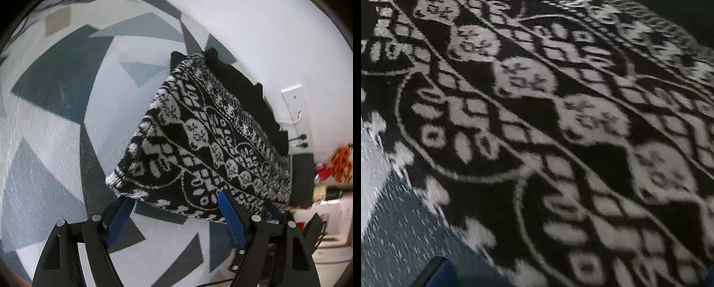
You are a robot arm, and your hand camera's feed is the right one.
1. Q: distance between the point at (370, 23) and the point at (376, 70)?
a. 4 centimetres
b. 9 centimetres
a. 4 centimetres
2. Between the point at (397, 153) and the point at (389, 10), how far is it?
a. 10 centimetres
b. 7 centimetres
a. 10 centimetres
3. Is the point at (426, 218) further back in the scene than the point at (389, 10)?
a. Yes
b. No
b. No
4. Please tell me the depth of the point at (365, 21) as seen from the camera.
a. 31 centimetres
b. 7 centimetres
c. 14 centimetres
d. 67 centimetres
c. 14 centimetres
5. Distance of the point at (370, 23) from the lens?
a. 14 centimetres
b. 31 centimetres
a. 14 centimetres
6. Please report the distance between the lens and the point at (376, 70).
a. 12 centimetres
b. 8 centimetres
a. 12 centimetres
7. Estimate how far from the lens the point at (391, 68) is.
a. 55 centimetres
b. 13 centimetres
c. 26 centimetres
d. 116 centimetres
b. 13 centimetres
